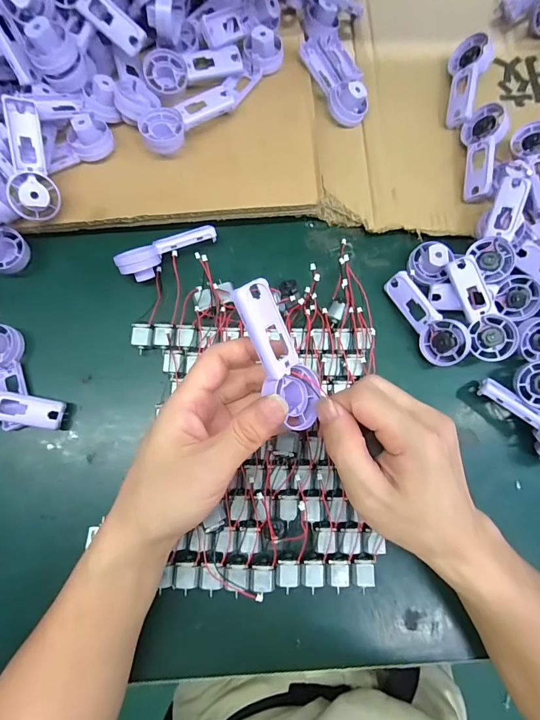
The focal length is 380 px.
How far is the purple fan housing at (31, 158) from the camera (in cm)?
32.3
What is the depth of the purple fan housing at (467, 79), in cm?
38.1
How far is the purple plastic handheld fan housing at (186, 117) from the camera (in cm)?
35.4
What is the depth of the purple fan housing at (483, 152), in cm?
36.3
